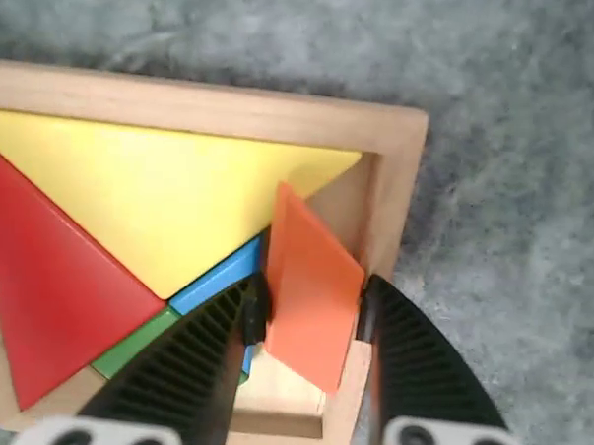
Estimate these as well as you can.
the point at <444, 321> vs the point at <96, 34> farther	point at <444, 321>
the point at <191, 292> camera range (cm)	13
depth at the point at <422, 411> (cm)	8
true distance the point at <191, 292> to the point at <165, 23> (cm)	7
